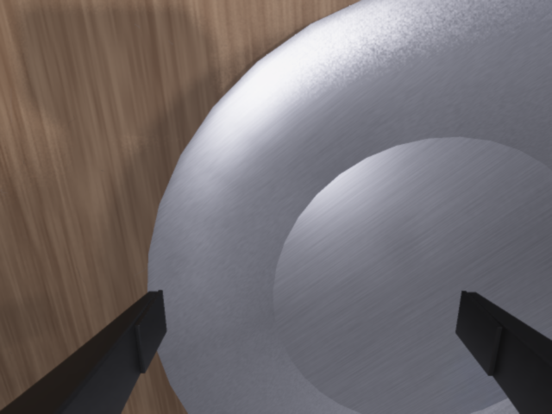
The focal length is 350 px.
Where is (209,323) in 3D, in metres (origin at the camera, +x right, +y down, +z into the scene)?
(-0.030, 0.052, 0.156)

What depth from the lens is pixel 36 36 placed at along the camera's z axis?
0.135 metres

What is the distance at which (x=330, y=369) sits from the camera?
0.172 metres

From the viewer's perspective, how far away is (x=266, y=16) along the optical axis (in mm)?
132

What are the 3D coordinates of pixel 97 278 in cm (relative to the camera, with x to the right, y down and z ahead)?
(-8.3, 3.3, 16.4)

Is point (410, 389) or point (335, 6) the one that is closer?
point (335, 6)

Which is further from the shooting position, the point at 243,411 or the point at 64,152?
the point at 243,411

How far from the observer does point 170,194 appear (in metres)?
0.136

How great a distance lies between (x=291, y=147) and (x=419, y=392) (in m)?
0.140

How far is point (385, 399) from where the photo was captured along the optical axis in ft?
0.581

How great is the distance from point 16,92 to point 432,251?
18.5cm

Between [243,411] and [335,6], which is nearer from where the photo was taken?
[335,6]

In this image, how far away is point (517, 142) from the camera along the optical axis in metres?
0.140

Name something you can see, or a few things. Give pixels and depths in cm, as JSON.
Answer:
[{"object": "plate", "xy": [362, 214], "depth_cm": 15.0}]

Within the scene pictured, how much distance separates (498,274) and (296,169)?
0.103m

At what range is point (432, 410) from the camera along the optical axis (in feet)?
0.587

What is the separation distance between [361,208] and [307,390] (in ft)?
0.316

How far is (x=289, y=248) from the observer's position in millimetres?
155
